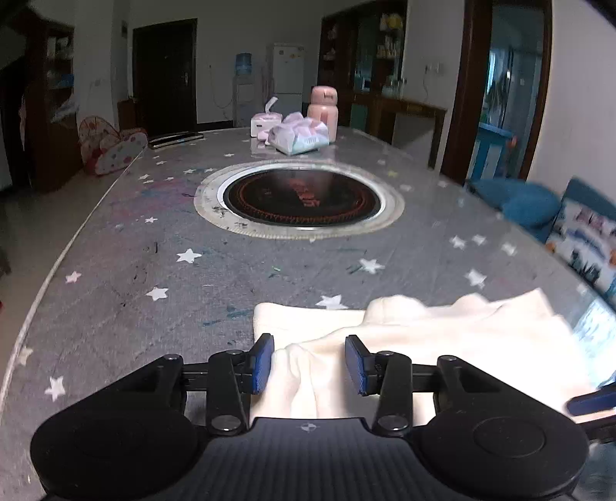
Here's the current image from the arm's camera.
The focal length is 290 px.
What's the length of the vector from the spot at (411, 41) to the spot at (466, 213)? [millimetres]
It's about 2926 millimetres.
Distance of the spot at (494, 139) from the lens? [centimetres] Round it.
The spot at (494, 139) sits about 246 centimetres away.
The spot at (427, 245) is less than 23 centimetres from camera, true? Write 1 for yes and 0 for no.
0
